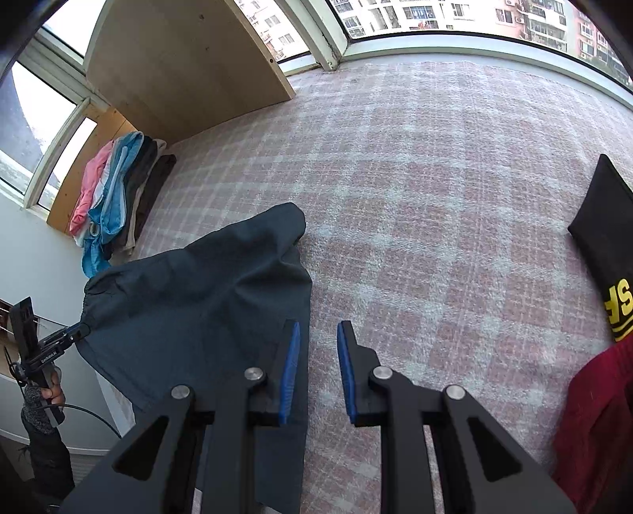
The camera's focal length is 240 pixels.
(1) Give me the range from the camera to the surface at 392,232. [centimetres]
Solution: 17.8 centimetres
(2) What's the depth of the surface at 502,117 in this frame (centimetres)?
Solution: 15.7 centimetres
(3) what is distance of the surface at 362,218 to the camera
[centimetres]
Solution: 19.4 centimetres
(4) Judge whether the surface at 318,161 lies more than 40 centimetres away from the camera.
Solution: no
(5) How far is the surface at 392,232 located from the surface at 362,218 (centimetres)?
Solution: 2.9 centimetres
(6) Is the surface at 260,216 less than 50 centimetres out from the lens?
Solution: yes
